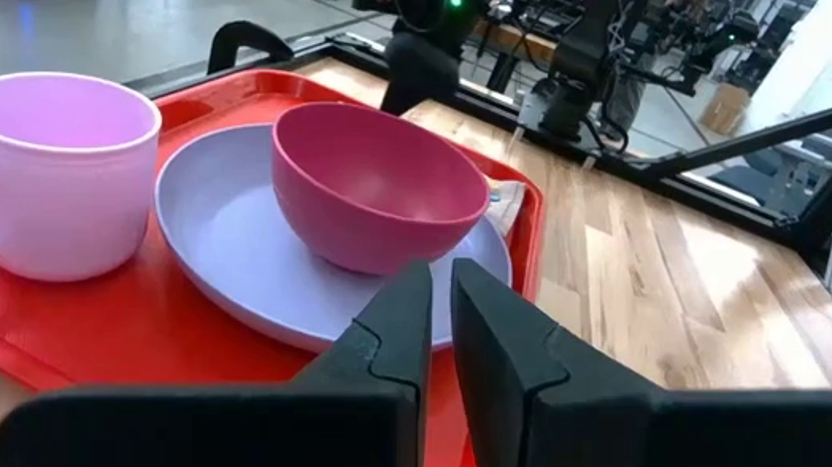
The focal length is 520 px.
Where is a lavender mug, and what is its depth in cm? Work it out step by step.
Pixel: (62, 127)
Edge pixels: (10, 270), (31, 74)
Apparent size = sqrt((31 - 10)**2 + (270 - 74)**2) = 197 px
Real size ~ 10.6 cm
Distance = focal length * real size / apparent size = 520 * 10.6 / 197 = 28.0 cm
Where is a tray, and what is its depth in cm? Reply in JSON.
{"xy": [126, 328], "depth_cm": 27.4}
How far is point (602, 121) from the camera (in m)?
0.784
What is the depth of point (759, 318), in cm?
51.3
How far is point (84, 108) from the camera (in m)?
0.297
